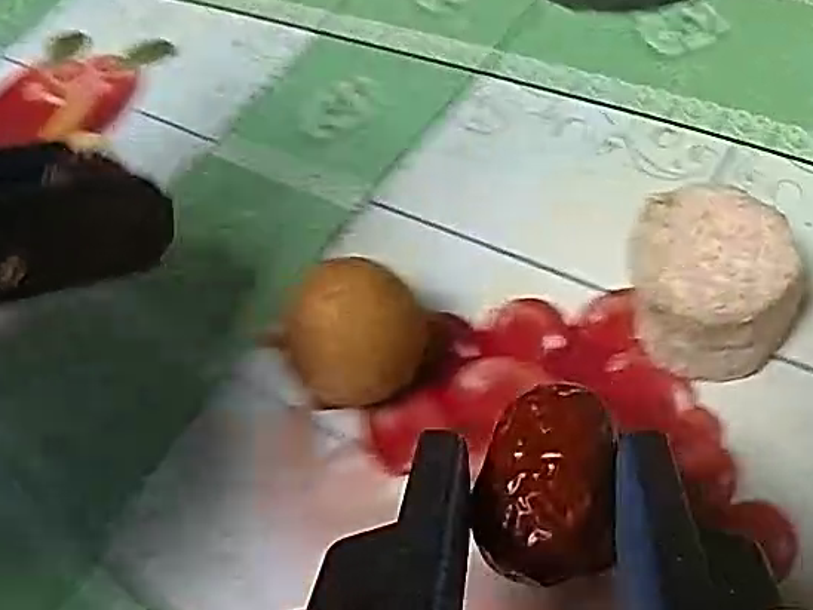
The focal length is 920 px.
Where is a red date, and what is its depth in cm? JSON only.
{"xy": [543, 500], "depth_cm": 11.7}
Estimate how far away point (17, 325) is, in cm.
20.2
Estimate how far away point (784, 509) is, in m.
0.14
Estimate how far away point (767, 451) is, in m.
0.14
